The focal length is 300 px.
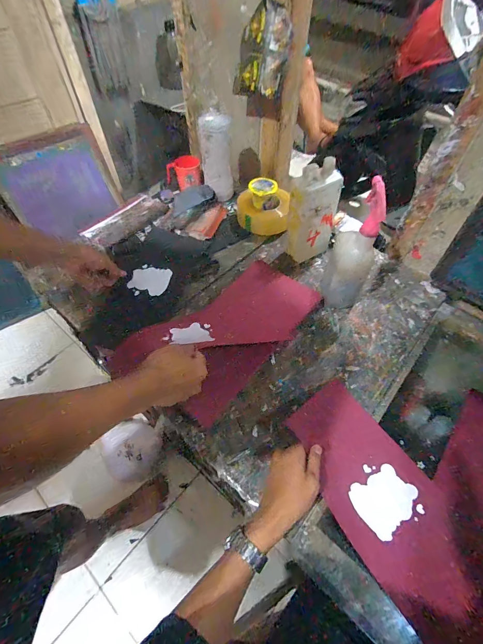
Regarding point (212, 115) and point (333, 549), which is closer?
point (333, 549)

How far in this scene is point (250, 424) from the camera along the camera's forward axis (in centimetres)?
51.3

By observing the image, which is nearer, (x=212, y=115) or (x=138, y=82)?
(x=212, y=115)

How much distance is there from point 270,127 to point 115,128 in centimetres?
109.4

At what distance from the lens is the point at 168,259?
0.73 meters

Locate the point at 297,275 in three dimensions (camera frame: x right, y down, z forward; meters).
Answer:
(0.131, -0.109, 0.705)

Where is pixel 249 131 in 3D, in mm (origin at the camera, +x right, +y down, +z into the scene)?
(22, -533, 844)

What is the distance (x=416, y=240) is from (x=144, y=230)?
0.69 m

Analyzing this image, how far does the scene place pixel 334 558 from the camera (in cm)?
41.2

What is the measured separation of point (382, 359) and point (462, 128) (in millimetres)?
456

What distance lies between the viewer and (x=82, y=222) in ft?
4.63

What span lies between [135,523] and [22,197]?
4.246ft

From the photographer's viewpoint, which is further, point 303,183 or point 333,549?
point 303,183

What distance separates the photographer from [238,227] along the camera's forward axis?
79.7cm

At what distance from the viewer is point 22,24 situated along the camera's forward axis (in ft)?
3.60

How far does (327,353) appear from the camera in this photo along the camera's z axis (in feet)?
1.93

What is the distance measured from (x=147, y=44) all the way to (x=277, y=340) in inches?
65.79

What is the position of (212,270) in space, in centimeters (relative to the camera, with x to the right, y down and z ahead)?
(-7.0, -12.3, 72.0)

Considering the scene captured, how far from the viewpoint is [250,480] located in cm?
46.4

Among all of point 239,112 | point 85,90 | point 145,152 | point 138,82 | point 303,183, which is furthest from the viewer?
point 145,152

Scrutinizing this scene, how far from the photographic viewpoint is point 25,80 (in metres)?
1.19

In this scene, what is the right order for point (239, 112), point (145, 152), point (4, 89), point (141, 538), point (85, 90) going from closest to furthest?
point (239, 112)
point (141, 538)
point (4, 89)
point (85, 90)
point (145, 152)

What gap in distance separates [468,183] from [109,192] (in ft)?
4.70
